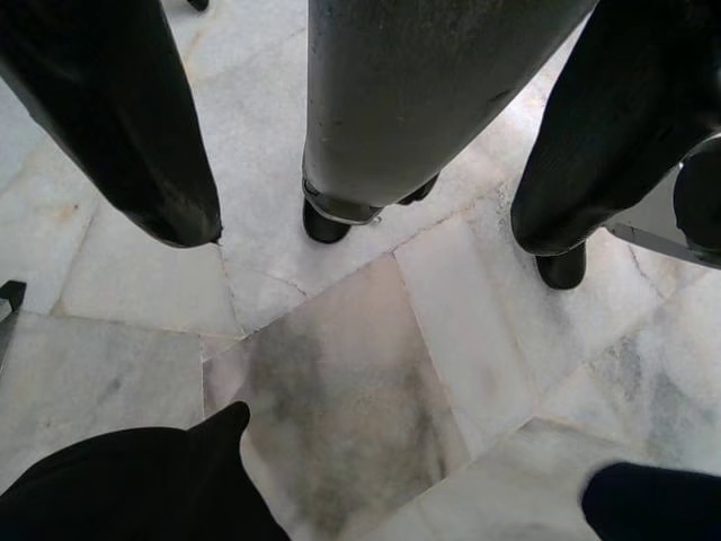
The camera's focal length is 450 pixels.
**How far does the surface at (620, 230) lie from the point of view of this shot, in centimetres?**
About 50.8 cm

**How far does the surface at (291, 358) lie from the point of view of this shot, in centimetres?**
About 61.5 cm

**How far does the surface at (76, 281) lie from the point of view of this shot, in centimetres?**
About 59.7 cm

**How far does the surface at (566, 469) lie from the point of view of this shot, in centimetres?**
About 63.9 cm

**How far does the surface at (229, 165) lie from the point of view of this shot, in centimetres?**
About 62.0 cm

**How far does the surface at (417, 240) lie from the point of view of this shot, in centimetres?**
About 63.7 cm

